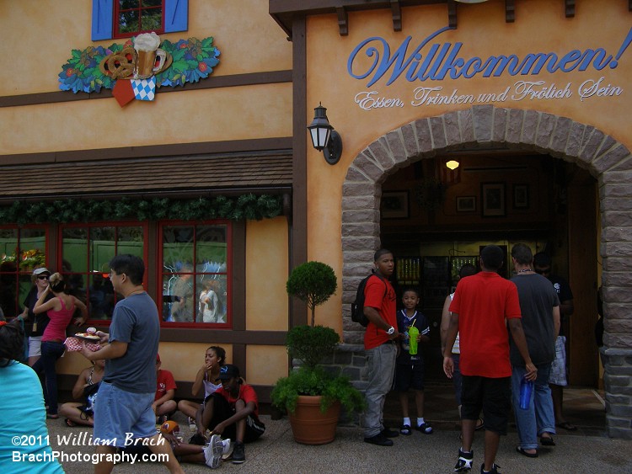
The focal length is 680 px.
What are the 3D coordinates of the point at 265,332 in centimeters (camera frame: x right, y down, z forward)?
(-62, 117, 821)

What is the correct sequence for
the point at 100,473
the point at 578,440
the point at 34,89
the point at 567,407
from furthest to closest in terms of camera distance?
1. the point at 34,89
2. the point at 567,407
3. the point at 578,440
4. the point at 100,473

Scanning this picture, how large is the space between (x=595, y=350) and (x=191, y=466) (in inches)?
240

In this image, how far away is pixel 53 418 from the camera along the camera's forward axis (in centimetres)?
810

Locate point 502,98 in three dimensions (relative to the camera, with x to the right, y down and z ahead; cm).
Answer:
(195, -145, 707)

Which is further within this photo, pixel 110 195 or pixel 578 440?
pixel 110 195

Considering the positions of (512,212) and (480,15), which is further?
(512,212)

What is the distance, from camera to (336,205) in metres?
7.39

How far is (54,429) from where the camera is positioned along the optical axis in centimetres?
758

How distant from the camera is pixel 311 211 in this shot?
745 centimetres

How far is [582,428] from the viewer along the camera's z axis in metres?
7.13

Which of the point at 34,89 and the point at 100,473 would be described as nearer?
the point at 100,473

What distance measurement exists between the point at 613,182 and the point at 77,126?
690 centimetres

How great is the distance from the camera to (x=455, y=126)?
23.3 feet

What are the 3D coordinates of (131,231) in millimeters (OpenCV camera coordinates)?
(-2433, -78, 8891)

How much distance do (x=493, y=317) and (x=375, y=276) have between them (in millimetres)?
1462

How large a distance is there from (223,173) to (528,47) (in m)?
3.78

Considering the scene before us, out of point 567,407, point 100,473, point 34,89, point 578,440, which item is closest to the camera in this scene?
point 100,473

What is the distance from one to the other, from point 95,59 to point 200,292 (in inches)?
142

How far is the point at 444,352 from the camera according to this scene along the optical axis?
5785mm

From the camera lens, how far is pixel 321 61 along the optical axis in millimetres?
7531

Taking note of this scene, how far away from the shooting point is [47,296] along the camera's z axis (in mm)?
8555

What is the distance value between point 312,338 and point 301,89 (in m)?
2.79
